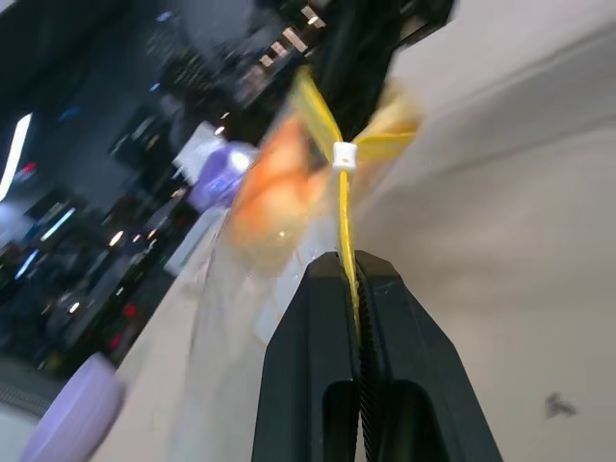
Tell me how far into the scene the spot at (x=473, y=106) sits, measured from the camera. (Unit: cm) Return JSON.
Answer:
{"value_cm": 27.1}
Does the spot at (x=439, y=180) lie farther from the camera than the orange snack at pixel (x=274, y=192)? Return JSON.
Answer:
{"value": true}
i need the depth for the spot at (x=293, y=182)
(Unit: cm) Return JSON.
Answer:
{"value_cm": 13.7}
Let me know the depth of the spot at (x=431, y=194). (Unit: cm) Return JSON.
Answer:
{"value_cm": 24.3}
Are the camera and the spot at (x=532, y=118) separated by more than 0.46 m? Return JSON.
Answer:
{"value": false}
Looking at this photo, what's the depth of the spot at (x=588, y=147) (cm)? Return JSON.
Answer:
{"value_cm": 17.5}
